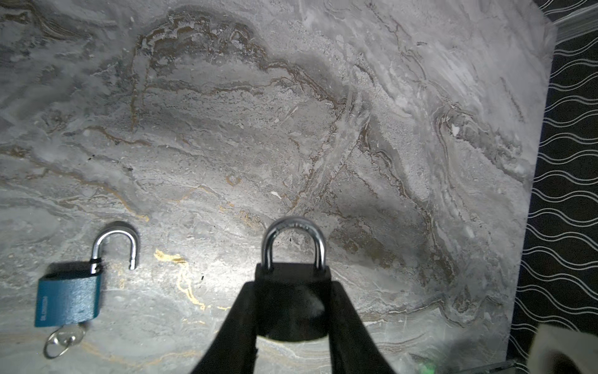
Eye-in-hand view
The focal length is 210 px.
The camera sees the surface at [336, 36] at a depth of 26.0 cm.
The camera sees the surface at [195, 250] at a depth of 21.0 cm.
The camera sees the surface at [541, 119] at a depth of 46.9 cm.
